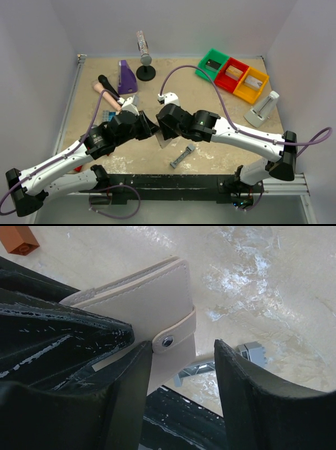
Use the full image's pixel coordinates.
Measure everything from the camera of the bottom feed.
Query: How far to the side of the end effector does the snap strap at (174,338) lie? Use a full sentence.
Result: The horizontal offset in the image from the tool tip to the snap strap at (174,338) is 0.2 inches to the left.
